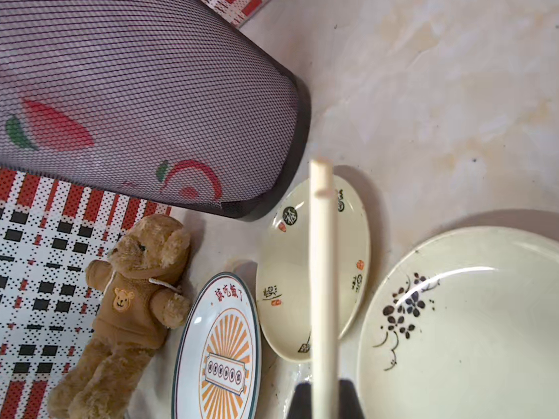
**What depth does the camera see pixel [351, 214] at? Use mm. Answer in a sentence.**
Along the camera's viewing axis, pixel [351, 214] is 269 millimeters out.

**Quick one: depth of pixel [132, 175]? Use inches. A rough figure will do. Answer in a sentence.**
The depth of pixel [132, 175] is 13 inches.

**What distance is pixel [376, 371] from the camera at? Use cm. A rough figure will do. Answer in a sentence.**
Pixel [376, 371] has a depth from the camera of 21 centimeters.

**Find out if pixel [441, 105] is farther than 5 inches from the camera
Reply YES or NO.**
YES

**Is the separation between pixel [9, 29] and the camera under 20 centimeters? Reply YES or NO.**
NO

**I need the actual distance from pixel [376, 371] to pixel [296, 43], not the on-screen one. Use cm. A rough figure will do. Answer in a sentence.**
Pixel [296, 43] lies at a distance from pixel [376, 371] of about 39 centimeters.

